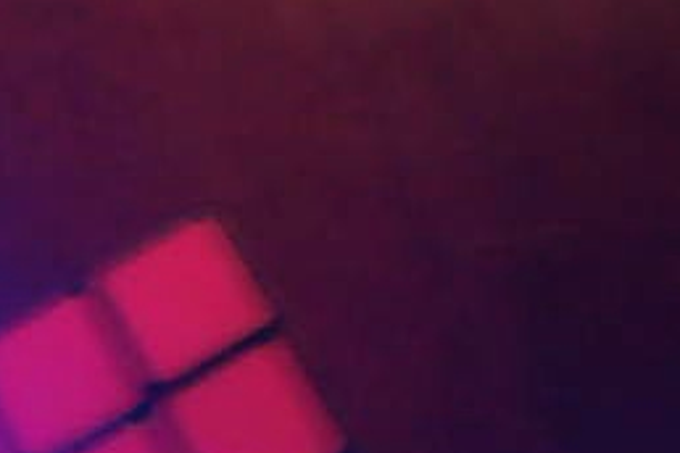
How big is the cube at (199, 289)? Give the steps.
Physical size ≈ 1.7 cm
Opposite edges: (130, 330), (244, 263)
Size in the image = √((244 − 130)² + (330 − 263)²) = 132 px
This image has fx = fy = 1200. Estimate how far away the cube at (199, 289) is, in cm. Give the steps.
Depth = focal length × physical size / size in the image = 1200 × 1.7 / 132 = 15.5 cm
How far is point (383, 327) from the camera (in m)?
0.217
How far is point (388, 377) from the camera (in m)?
0.215
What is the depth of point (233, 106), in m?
0.231
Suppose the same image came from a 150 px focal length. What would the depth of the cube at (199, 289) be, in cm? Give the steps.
Depth = focal length × physical size / size in the image = 150 × 1.7 / 132 = 1.9 cm
